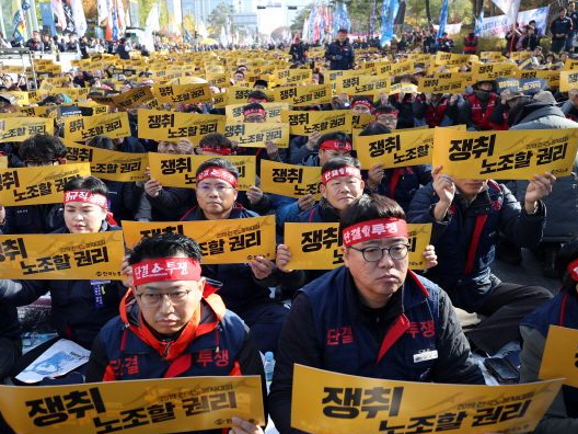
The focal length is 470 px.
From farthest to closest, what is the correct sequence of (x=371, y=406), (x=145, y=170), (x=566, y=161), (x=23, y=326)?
1. (x=145, y=170)
2. (x=23, y=326)
3. (x=566, y=161)
4. (x=371, y=406)

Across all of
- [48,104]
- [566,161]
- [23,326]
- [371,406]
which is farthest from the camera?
[48,104]

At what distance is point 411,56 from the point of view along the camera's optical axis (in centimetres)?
2107

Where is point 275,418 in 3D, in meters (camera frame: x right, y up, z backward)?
(-0.07, -0.95, -2.24)

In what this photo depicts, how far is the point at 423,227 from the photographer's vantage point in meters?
3.30

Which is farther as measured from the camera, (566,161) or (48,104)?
(48,104)

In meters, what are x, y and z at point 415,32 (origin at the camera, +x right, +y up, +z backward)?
(9.19, 13.41, -34.34)

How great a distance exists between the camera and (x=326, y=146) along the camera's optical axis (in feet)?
18.1

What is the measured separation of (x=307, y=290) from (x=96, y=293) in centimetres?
184

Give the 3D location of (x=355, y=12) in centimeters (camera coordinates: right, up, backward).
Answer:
(936, 2885, -6676)

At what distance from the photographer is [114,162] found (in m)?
5.53

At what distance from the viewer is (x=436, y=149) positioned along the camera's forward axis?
345 cm

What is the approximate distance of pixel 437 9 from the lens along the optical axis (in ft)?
169

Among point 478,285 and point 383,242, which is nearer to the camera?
point 383,242

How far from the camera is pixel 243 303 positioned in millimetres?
3928

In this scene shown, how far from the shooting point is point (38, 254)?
3269 millimetres

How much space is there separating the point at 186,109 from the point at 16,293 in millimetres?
6008

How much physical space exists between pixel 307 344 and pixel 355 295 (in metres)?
0.34

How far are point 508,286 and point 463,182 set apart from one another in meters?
1.04

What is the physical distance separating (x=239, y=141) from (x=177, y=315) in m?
4.61

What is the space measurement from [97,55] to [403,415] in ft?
80.0

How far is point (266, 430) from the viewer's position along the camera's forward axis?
3075mm

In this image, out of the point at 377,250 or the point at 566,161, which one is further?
the point at 566,161
